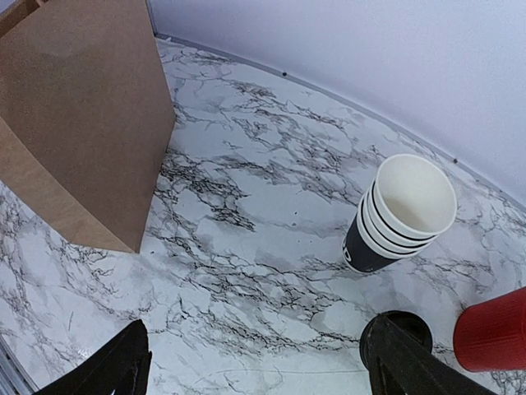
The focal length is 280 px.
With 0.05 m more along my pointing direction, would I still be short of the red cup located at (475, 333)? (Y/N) Y
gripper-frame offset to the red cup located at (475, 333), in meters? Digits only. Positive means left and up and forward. (-0.286, -0.190, 0.094)
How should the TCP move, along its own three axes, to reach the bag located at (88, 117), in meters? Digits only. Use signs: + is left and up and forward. (0.157, 0.054, 0.174)
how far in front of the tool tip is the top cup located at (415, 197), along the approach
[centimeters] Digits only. 17.4
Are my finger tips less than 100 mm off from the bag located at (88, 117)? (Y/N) N
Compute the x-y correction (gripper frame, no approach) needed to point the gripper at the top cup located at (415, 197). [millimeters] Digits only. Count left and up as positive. (-166, -31)
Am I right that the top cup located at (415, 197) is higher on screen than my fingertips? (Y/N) Y
